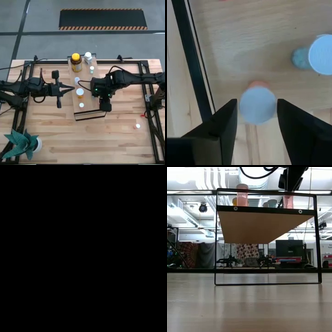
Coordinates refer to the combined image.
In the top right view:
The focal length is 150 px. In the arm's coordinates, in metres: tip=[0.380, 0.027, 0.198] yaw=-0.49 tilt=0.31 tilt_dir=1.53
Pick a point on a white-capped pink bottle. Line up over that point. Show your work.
White-capped pink bottle: at (257, 105)
Spot straight below the gripper: (262, 108)
Error right in the picture ≈ -0.002 m
Error up in the picture ≈ 0.002 m
Picture right, in the arm's axes = (cos(yaw), sin(yaw)) = (cos(-0.49), sin(-0.49)) = (0.882, -0.471)
Picture up, in the arm's axes = (-sin(yaw), cos(yaw)) = (0.471, 0.882)
Move = error right * picture right + error up * picture up = -0.002 * (0.882, -0.471) + 0.002 * (0.471, 0.882) = (-0.001, 0.003) m
New position = tip + move = (0.380, 0.027) + (-0.001, 0.003) = (0.379, 0.030) m
Length of the move = sqrt((-0.001)^2 + 0.003^2) = 0.003 m
Lined up to begin with (within 0.02 m)? 0.003 < 0.02, so yes
